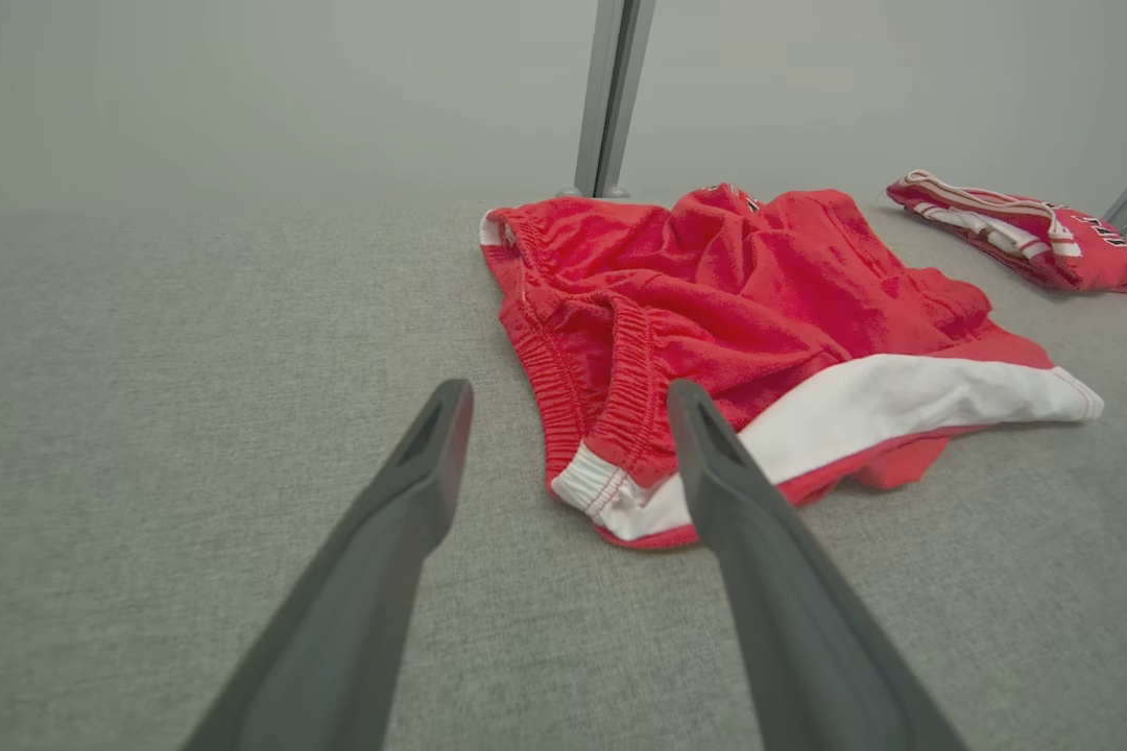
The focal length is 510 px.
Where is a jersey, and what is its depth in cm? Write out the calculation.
Location: (1035, 236)
Opposite edges: (1026, 276), (1046, 203)
Size in the image = sqrt((1046 - 1026)^2 + (276 - 203)^2) = 76 px
Actual size ≈ 5.7 cm
Depth = focal length * actual size / size in the image = 510 * 5.7 / 76 = 38.2 cm
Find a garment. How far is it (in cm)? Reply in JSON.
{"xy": [754, 322], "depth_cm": 20.7}
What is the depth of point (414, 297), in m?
0.265
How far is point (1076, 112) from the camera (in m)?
0.767
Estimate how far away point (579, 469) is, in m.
0.167
